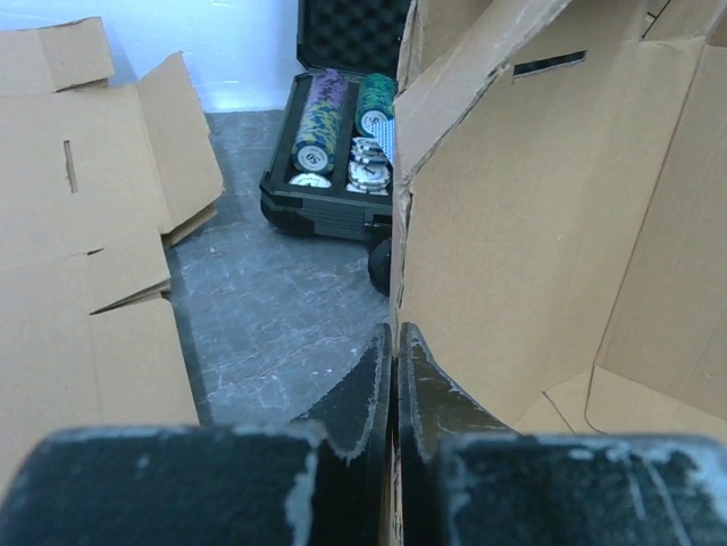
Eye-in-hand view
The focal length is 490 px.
[request] depth of the surface at (x=119, y=274)
Answer in a sentence.
[reply] The camera is 38.1 cm from the surface at (x=119, y=274).
[request] Looking at this photo, what's the depth of the surface at (x=220, y=308)? Tell me briefly.
[reply] Looks like 40.2 cm.
[request] Is the distance from the camera to the surface at (x=123, y=278) greater than the distance to the surface at (x=42, y=120)?
[reply] nope
[request] Depth of the surface at (x=167, y=185) from the viewer? Answer in a sentence.
[reply] It's about 43.2 cm away.
